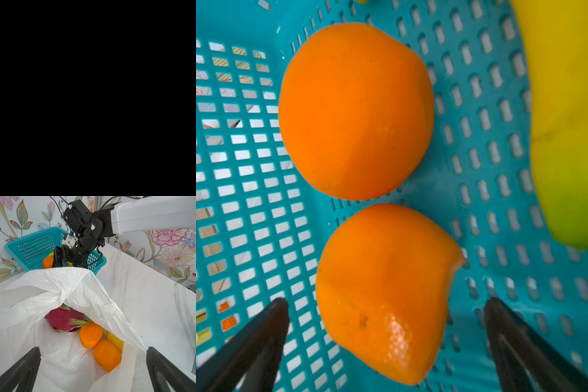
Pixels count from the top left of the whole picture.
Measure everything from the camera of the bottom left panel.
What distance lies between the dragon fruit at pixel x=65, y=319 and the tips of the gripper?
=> 9.1 inches
